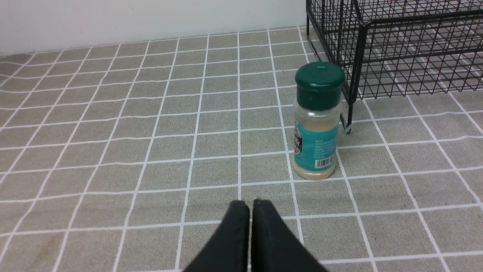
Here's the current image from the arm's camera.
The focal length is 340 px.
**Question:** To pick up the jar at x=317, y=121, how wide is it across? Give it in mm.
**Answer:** roughly 35 millimeters

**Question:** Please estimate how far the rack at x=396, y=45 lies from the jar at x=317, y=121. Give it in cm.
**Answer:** roughly 27.3 centimeters

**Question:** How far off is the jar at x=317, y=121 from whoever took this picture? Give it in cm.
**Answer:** roughly 26.9 centimeters

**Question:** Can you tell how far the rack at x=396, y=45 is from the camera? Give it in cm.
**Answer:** roughly 46.7 centimeters

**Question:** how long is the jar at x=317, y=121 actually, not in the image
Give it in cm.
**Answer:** roughly 10.6 centimeters

